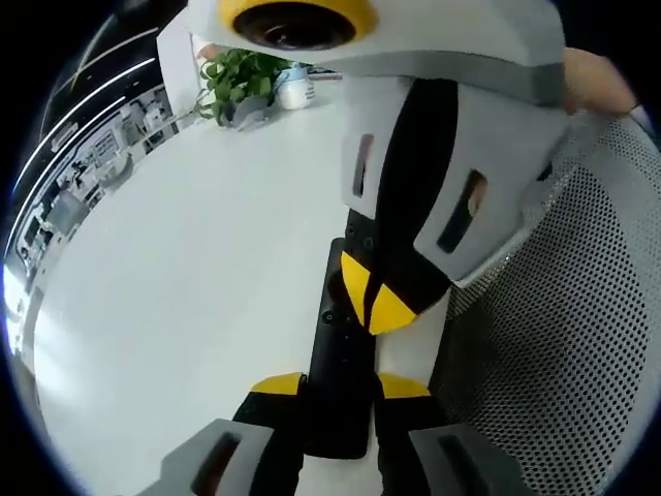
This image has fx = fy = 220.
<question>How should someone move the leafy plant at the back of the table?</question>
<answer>Hold it by its container and keep it upright, rather than pulling on the leaves.</answer>
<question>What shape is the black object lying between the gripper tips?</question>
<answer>It is a long, narrow bar with a flat face.</answer>
<question>pixel (386, 95) vs the potted plant located at (235, 83), which is further away
Reply in plain English.</question>
<answer>Measured from the camera, the farther of pixel (386, 95) and the potted plant located at (235, 83) is the potted plant located at (235, 83).</answer>
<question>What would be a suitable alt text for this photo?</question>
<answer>Grippers with yellow tips work around a long black object on a white table beside a mesh container.</answer>
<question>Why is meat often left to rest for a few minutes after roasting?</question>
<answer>Resting helps the meat hold on to its juices when it is cut.</answer>
<question>Depth comparison between the black remote located at (346, 341) and the white table located at (186, 269): which is farther? Reply in plain English.</question>
<answer>Of the black remote located at (346, 341) and the white table located at (186, 269), the more distant from the viewpoint is the white table.</answer>
